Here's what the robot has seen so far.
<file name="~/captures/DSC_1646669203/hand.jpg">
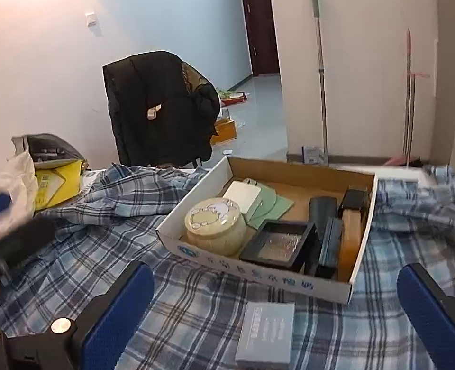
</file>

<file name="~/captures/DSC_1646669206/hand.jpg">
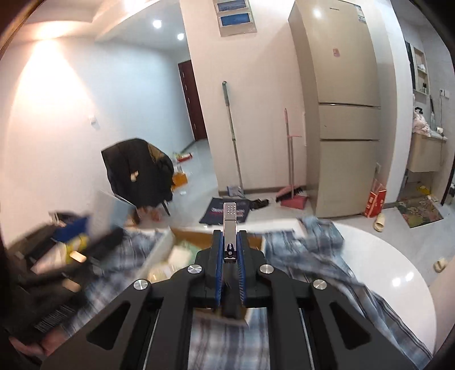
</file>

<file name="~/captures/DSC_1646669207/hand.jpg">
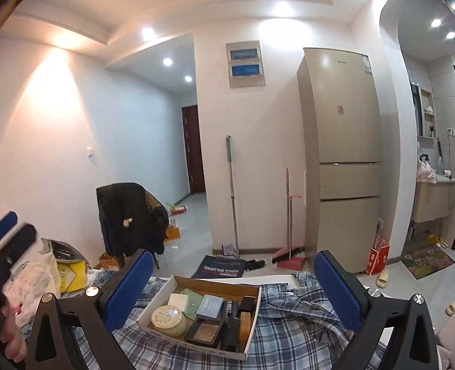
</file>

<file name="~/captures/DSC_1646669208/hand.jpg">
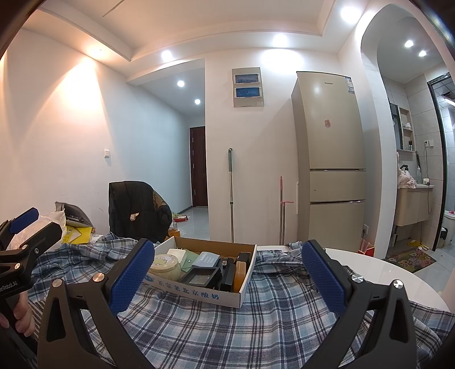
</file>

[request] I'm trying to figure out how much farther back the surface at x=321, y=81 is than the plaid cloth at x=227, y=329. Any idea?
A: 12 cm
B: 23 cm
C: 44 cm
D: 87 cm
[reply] D
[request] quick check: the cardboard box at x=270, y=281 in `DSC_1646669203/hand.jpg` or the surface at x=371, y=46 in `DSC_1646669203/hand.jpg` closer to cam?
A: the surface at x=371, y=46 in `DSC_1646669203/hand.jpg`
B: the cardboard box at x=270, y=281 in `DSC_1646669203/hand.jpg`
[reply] B
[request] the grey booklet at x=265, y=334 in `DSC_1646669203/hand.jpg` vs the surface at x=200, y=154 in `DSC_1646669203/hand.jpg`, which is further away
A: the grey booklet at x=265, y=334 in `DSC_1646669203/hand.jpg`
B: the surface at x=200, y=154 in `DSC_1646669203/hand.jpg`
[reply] B
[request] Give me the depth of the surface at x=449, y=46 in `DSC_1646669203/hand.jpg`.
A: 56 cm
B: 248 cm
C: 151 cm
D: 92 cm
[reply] D
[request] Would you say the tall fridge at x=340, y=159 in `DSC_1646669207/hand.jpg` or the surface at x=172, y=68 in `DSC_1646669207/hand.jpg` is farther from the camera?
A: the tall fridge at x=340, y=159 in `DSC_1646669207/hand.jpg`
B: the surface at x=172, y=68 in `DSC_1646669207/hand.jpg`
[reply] B
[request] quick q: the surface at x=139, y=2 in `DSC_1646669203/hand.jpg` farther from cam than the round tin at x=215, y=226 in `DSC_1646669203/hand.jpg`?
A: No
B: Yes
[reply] B
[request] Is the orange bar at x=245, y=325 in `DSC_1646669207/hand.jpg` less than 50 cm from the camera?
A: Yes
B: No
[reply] A
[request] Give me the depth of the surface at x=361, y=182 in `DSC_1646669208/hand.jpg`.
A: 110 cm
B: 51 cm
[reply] A
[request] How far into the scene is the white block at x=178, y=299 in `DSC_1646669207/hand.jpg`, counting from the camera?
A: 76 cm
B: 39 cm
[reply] B
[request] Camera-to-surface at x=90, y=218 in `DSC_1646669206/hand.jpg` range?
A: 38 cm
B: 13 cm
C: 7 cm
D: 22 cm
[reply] B
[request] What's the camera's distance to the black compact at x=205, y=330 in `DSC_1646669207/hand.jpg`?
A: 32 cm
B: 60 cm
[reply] A
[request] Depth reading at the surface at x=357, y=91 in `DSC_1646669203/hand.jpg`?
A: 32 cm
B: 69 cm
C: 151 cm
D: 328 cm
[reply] C
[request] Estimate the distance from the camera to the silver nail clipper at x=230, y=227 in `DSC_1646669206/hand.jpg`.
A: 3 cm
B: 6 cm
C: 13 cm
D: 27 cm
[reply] C
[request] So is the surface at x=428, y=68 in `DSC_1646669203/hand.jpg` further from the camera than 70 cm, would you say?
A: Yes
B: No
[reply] A
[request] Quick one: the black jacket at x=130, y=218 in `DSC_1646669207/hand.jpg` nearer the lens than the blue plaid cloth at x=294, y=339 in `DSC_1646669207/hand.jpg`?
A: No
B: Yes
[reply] A
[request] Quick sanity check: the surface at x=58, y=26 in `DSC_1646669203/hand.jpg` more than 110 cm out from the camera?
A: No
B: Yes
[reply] B
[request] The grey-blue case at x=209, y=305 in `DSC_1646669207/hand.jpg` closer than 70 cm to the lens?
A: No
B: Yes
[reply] B
